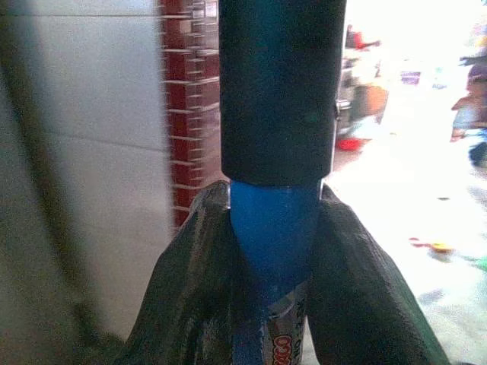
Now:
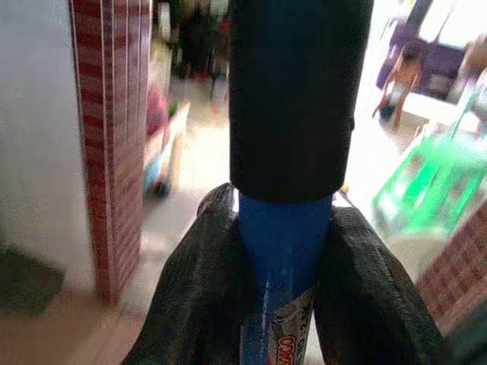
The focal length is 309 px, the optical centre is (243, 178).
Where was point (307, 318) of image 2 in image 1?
on the gripper
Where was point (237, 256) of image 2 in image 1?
on the gripper
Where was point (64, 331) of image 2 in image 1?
out of view
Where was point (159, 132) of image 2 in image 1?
hidden
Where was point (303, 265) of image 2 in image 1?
on the gripper
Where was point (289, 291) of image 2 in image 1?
on the gripper
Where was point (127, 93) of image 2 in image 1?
hidden
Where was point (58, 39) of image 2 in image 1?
[162, 152]
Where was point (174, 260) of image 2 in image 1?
on the gripper
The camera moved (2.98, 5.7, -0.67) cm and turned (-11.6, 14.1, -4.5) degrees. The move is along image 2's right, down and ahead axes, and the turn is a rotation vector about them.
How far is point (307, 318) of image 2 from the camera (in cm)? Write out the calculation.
Match in image 1: it moves with the camera, so can't triangulate
Depth by eye ~ 8.2 cm
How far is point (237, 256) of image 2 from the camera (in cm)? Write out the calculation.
Match in image 1: it moves with the camera, so can't triangulate
Depth by eye ~ 6.4 cm
